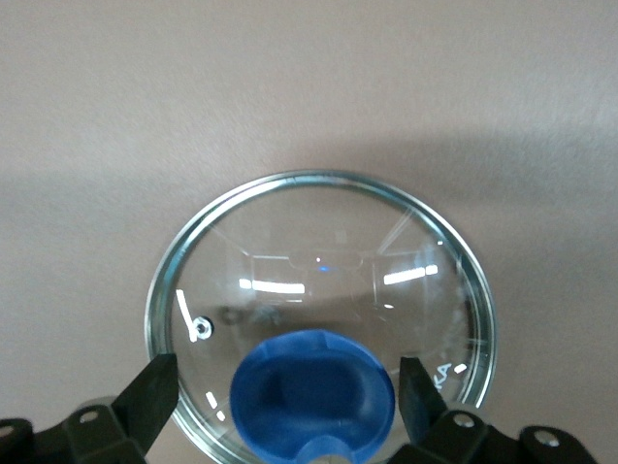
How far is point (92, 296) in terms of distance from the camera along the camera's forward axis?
0.202m

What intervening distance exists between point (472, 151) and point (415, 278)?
0.065 meters

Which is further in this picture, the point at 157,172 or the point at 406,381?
the point at 157,172

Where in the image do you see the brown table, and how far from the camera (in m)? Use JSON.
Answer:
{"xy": [310, 87], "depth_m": 0.175}

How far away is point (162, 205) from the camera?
190mm

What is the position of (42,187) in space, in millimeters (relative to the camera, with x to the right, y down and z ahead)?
(-137, -23, 193)

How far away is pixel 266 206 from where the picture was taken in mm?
185

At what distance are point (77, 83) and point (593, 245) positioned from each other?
0.260m

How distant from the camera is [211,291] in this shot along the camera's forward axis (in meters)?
0.195

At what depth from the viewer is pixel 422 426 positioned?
0.117 metres

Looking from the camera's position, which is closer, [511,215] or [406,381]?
[406,381]

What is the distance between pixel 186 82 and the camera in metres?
0.178

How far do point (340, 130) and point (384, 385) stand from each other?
11.2cm

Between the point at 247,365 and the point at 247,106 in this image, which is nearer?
the point at 247,365

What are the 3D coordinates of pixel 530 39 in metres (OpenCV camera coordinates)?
(0.097, -0.085, 0.164)

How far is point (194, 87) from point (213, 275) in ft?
0.301

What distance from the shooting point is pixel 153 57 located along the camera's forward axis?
17.8cm

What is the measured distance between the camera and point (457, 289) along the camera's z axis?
183 millimetres
